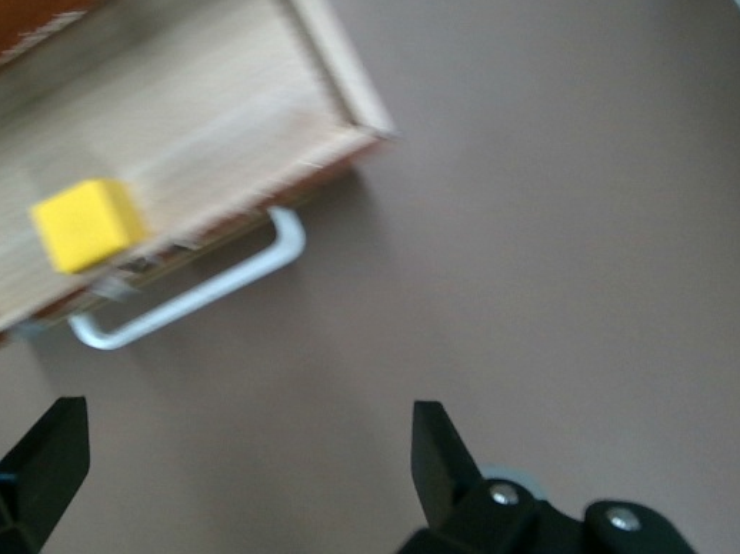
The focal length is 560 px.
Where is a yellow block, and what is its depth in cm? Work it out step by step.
Location: (90, 222)
Opposite edges: (44, 245), (130, 202)
Size in pixels = √((130 − 44)² + (245 − 202)²) = 96 px
True size ≈ 6.1 cm
Depth = focal length × true size / size in pixels = 560 × 6.1 / 96 = 35.6 cm
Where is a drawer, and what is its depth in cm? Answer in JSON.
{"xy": [213, 90], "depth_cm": 39.1}
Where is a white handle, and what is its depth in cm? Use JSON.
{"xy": [286, 247], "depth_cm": 36.5}
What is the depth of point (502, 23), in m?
0.49
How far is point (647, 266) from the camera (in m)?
0.47
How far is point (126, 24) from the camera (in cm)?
39.6
